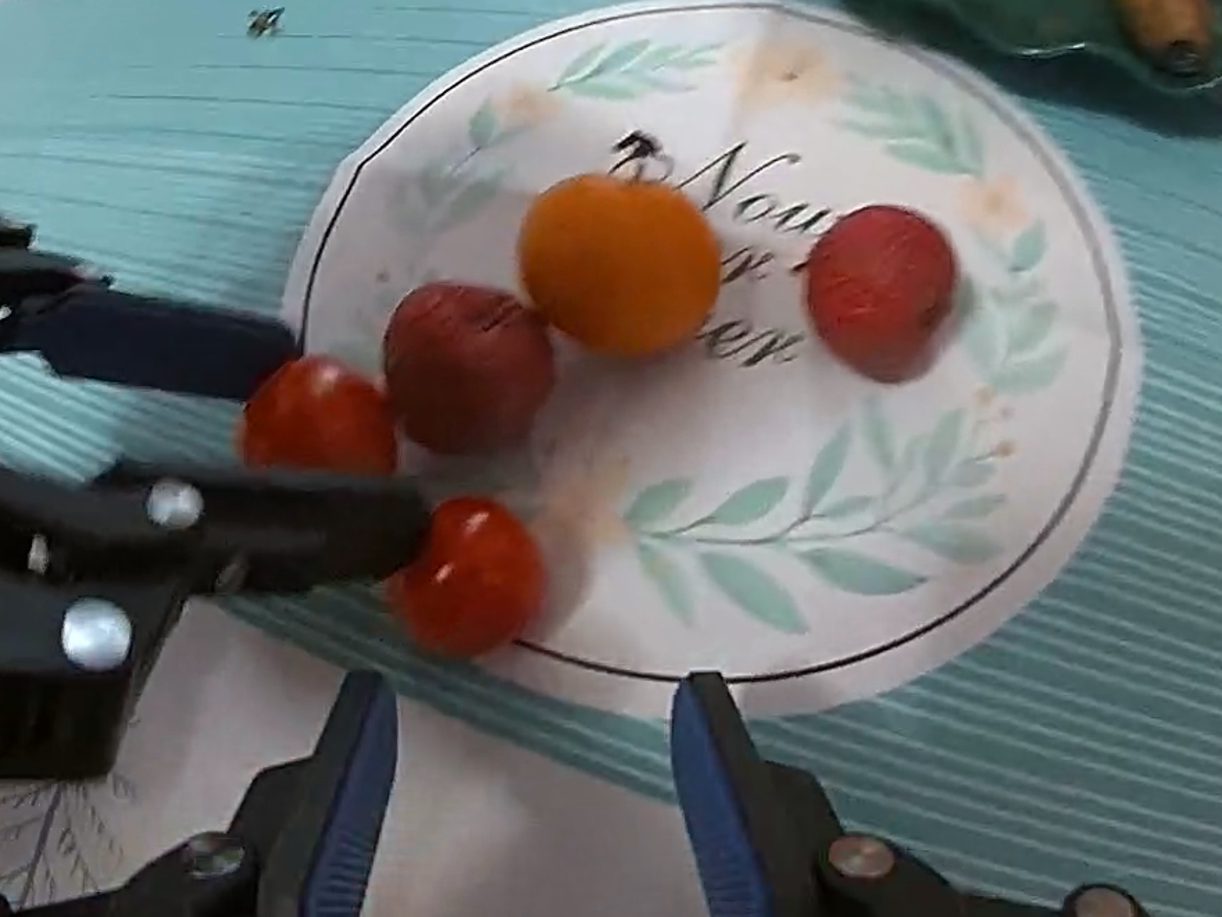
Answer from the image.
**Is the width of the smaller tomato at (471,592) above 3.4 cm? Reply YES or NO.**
NO

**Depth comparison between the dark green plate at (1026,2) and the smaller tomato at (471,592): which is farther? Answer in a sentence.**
For the dark green plate at (1026,2) versus the smaller tomato at (471,592), the deeper object is the dark green plate.

